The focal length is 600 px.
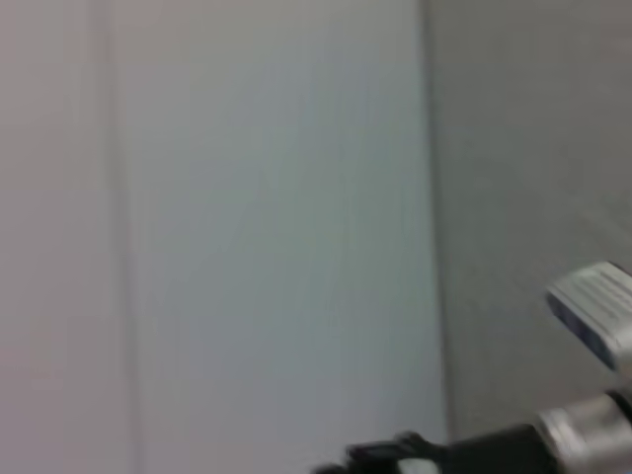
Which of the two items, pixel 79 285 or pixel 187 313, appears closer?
pixel 79 285

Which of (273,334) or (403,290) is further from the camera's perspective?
(403,290)

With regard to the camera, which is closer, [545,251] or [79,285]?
[79,285]

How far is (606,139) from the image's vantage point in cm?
57.5

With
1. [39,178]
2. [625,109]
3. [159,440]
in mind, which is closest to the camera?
[39,178]

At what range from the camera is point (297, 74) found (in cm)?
56.1

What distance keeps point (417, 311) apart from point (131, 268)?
460 mm

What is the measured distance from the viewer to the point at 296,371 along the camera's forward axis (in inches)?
23.94

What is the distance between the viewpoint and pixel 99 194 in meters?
0.38

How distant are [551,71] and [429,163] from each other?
192 mm

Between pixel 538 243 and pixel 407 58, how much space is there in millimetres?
263

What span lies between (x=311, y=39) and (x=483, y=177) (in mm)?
264

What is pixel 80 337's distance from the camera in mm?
367

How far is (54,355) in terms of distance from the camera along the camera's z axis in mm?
353

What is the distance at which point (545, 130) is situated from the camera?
2.040 ft

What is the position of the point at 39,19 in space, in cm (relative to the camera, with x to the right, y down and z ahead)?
(-15.4, -12.6, 34.7)

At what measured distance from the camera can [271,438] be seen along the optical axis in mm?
568

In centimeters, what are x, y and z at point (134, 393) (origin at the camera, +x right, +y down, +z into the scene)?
(-11.7, 10.3, 40.6)

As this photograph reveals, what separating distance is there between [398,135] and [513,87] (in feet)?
0.46

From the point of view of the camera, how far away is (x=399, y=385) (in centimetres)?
77.9

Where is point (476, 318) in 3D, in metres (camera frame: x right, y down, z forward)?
(0.209, 0.099, 0.759)

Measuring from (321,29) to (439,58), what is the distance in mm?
186

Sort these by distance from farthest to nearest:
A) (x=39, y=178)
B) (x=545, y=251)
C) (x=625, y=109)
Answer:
(x=545, y=251) > (x=625, y=109) > (x=39, y=178)
